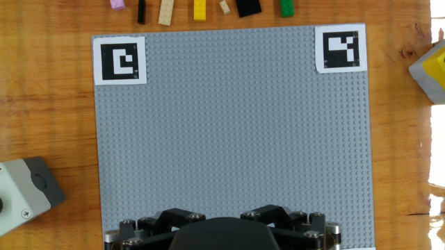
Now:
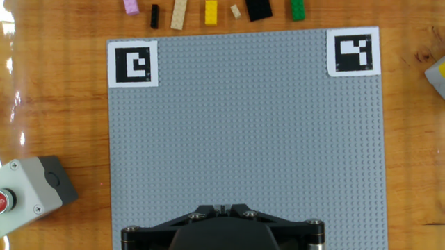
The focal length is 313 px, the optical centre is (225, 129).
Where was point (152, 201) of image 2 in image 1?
[143, 200]
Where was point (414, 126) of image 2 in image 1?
[398, 120]
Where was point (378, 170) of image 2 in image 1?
[365, 164]
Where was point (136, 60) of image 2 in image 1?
[123, 57]
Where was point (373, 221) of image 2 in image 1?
[361, 213]
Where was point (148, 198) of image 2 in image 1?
[139, 198]
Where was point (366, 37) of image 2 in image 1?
[353, 34]
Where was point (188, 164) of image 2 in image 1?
[179, 162]
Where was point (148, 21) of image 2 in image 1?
[134, 16]
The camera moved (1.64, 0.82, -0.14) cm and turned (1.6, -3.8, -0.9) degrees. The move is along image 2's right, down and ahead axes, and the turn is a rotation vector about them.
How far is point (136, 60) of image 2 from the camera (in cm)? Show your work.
Match in image 1: (123, 57)
Lens distortion: small
Corrected for the turn = (123, 57) rotated by (-1.6, 3.8, 0.9) degrees = (147, 66)
Disparity in x = 147 − 136 = 11 px
Pixels from centre = 147 − 225 = -78 px
Depth = (focal length × move right − pixels from centre × move ahead) / disparity = (313 × 1.64 − (-78) × (-0.14)) / 11 = (513.32 − 10.92) / 11 = 502.4 / 11 = 45.7 cm
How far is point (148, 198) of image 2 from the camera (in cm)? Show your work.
Match in image 1: (139, 198)
Lens distortion: small
Corrected for the turn = (139, 198) rotated by (-1.6, 3.8, 0.9) degrees = (159, 205)
Disparity in x = 159 − 148 = 11 px
Pixels from centre = 159 − 225 = -66 px
Depth = (focal length × move right − pixels from centre × move ahead) / disparity = (313 × 1.64 − (-66) × (-0.14)) / 11 = (513.32 − 9.24) / 11 = 504.08 / 11 = 45.8 cm
